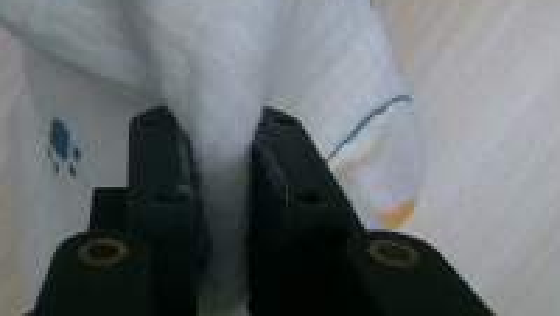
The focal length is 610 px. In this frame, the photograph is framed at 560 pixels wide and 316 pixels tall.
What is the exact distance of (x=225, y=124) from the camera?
92mm

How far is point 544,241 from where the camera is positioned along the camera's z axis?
0.23 meters

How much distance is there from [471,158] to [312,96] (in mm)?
109

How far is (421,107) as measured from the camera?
21.9 centimetres

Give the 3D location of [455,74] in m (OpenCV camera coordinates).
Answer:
(0.058, -0.029, 0.220)

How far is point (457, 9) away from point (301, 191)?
159 mm

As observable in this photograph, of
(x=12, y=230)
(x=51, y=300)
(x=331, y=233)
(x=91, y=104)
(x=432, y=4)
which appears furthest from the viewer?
(x=432, y=4)

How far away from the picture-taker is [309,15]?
120 millimetres

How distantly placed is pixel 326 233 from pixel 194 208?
0.059 ft

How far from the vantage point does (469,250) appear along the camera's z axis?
22.3cm

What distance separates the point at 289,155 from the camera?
0.09 meters

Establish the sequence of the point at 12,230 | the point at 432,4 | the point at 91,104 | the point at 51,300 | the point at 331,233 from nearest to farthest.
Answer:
1. the point at 51,300
2. the point at 331,233
3. the point at 91,104
4. the point at 12,230
5. the point at 432,4

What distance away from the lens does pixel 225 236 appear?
3.80 inches

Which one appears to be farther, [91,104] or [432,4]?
[432,4]

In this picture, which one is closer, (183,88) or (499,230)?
(183,88)

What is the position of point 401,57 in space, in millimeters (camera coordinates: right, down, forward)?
(40, -34, 216)

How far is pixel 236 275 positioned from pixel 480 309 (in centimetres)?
4.1

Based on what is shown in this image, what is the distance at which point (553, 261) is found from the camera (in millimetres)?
228

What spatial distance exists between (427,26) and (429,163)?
4.7 centimetres

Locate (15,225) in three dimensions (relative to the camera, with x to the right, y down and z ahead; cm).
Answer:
(-9.0, 2.4, 19.7)

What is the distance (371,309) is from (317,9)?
70 mm

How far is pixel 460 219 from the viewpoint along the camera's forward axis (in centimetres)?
22.2

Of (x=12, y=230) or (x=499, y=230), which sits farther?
(x=499, y=230)
